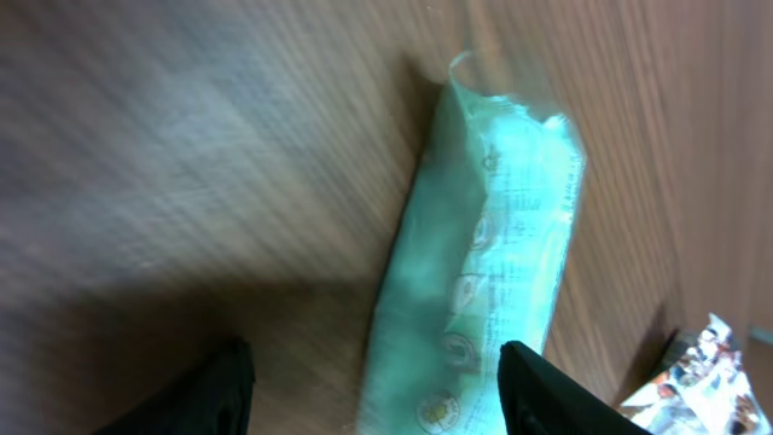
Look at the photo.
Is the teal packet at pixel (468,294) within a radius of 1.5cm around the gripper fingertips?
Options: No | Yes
No
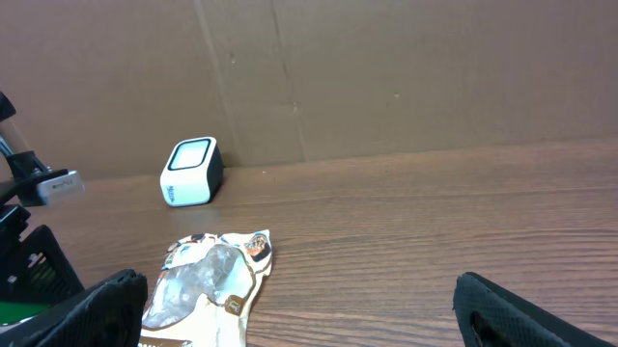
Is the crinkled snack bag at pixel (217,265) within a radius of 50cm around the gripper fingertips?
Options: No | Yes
Yes
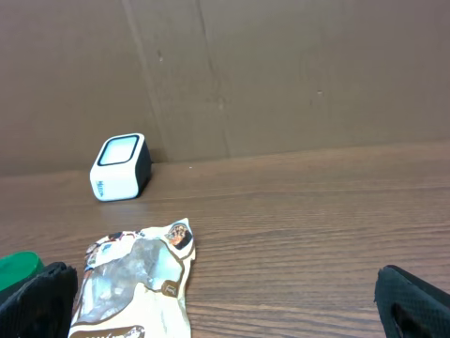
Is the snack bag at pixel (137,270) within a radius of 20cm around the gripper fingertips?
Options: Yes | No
No
